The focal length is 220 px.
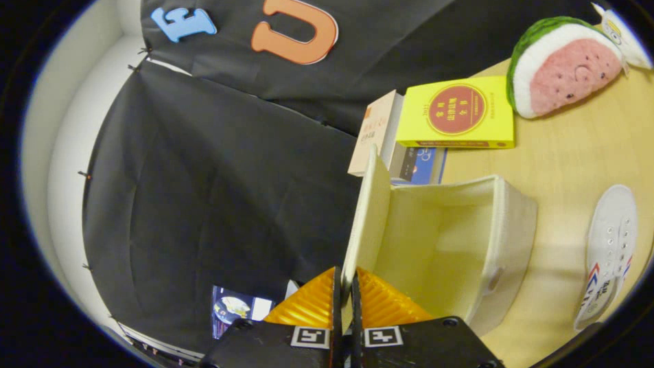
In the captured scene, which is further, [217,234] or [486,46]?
[217,234]

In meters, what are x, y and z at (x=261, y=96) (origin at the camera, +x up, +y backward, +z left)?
(0.469, -0.946, 0.325)

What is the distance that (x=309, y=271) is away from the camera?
1.094m

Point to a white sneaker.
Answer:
(609, 248)

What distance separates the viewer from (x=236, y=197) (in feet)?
3.274

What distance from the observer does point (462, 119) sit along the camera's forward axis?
1.180 ft

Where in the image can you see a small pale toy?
(623, 36)

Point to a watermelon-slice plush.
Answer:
[565,66]

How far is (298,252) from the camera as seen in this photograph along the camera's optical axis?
107.5cm

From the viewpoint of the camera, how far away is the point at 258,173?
1.004m

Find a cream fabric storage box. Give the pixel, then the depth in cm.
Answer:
[503, 220], 16.8 cm

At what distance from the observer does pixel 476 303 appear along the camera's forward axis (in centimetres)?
15.4

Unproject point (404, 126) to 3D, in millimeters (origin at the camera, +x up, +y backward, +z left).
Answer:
(152, -474, -178)

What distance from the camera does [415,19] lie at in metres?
0.374

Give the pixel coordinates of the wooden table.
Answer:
(565, 159)

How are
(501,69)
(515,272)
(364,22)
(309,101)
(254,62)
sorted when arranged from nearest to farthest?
(515,272) < (501,69) < (364,22) < (254,62) < (309,101)

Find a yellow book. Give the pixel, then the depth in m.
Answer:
(458, 111), 0.370 m

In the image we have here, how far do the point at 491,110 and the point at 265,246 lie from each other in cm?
108.8

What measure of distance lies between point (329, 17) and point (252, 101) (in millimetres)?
608

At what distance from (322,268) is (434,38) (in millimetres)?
1222

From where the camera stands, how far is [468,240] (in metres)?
0.309

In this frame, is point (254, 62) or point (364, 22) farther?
point (254, 62)

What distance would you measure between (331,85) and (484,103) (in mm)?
588
